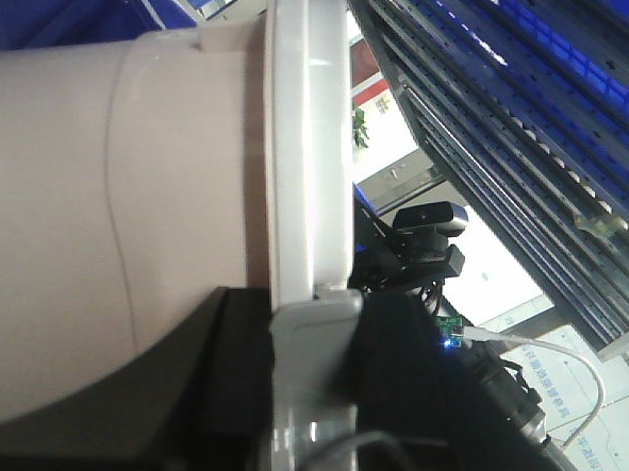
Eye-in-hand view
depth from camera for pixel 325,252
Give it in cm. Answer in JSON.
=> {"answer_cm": 9.8}
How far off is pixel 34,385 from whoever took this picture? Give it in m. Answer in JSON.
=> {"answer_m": 0.112}
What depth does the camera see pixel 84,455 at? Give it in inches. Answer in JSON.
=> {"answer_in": 2.1}
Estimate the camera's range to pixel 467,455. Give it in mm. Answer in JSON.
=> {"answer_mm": 68}
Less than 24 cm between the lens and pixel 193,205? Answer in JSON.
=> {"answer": true}
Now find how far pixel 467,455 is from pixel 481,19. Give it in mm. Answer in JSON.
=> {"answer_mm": 728}
